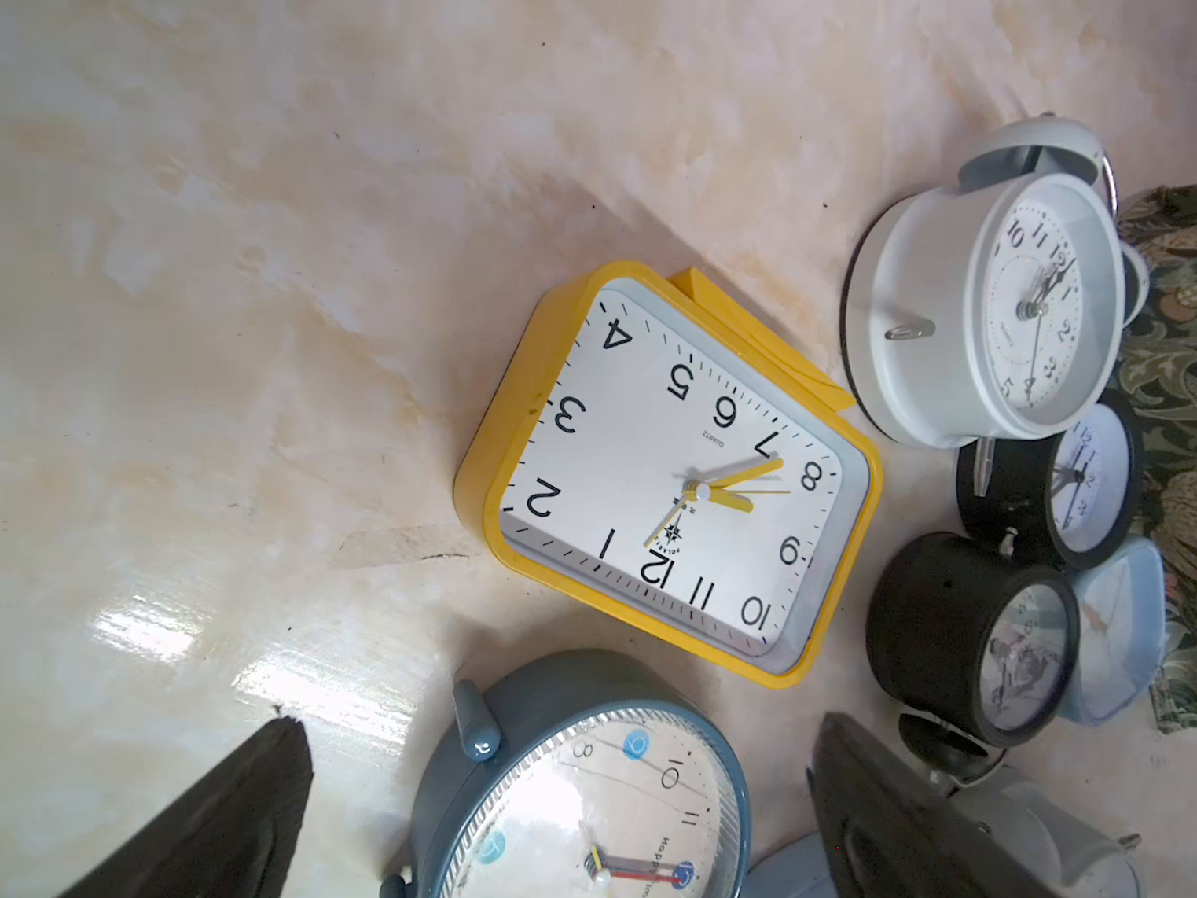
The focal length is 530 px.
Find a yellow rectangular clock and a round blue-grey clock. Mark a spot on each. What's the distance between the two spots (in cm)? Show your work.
Yellow rectangular clock: pixel (668, 480), depth ≈ 19.3 cm
Round blue-grey clock: pixel (579, 833), depth ≈ 17.9 cm
Offset across the image ≈ 11.7 cm
Depth offset = 19.3 - 17.9 = 1.4 cm
Straight-line distance = sqrt(offset across the image^2 + depth offset^2) = sqrt(11.7^2 + 1.4^2) = 11.8 cm
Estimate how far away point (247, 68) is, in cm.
15.7
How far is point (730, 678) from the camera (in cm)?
23.7
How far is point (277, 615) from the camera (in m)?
0.17
